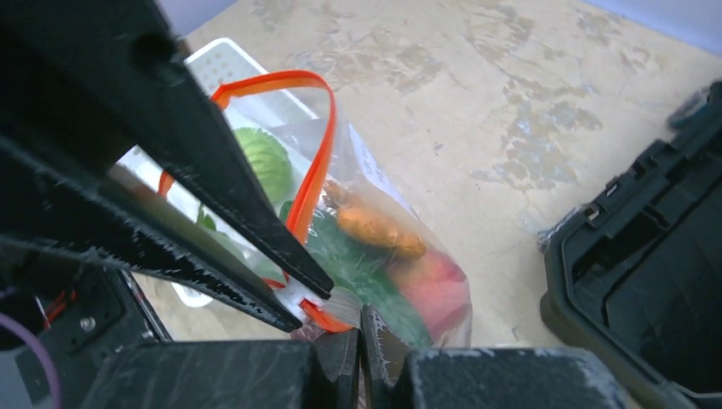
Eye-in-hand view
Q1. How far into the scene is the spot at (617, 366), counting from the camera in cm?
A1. Maybe 24.6 cm.

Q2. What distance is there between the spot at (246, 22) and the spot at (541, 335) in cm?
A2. Roughly 63.4 cm in a straight line.

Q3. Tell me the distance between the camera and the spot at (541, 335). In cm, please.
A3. It's 34.7 cm away.

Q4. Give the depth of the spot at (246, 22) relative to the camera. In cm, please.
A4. That's 62.2 cm.

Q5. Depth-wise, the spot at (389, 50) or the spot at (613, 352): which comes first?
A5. Closer: the spot at (613, 352)

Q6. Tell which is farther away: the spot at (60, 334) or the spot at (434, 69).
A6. I'd go with the spot at (434, 69).

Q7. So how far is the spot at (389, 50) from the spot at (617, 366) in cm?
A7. About 47.2 cm, straight-line.

